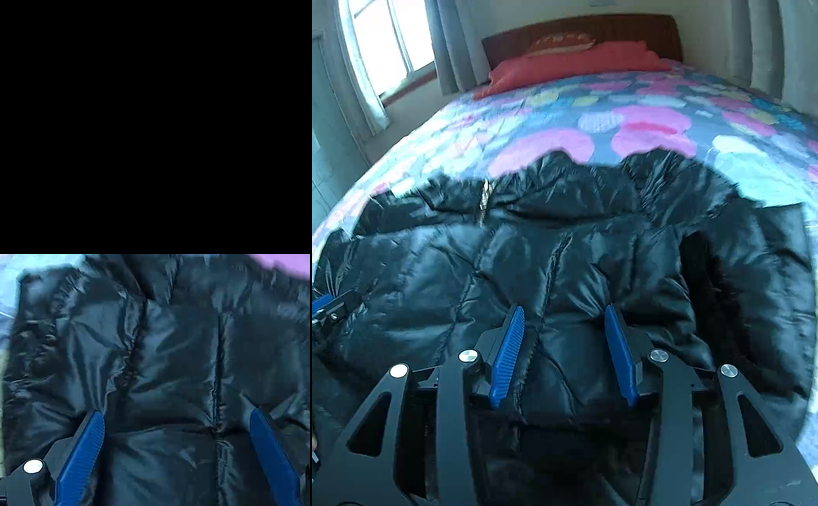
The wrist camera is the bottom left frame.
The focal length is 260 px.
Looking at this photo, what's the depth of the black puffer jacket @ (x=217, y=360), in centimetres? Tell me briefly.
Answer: Along the camera's viewing axis, the black puffer jacket @ (x=217, y=360) is 14.6 cm out.
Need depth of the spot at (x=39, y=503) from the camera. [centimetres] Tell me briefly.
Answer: The spot at (x=39, y=503) appears at a camera distance of 6.5 cm.
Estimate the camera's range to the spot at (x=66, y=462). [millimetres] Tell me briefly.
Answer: Seen from the camera, the spot at (x=66, y=462) lies at a depth of 82 mm.
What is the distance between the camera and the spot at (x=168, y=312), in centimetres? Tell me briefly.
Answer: Relative to the camera, the spot at (x=168, y=312) sits at a depth of 16.5 cm.
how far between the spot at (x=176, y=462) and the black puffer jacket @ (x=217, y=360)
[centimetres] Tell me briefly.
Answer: The spot at (x=176, y=462) and the black puffer jacket @ (x=217, y=360) are 6.3 cm apart.
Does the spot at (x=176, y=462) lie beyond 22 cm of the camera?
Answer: No.
